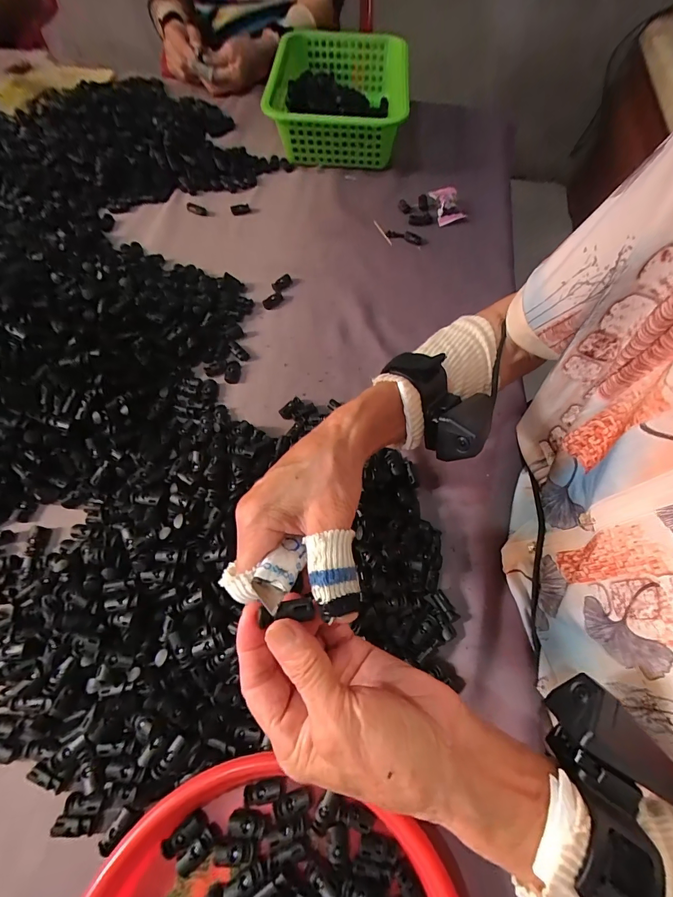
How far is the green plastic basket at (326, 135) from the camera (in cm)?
62.6
